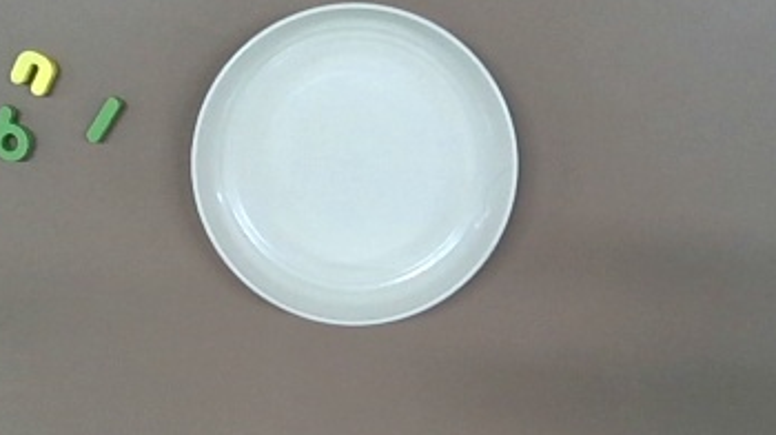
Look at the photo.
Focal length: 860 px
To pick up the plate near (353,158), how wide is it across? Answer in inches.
7.8 in
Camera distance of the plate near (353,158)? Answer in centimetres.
54.3 cm
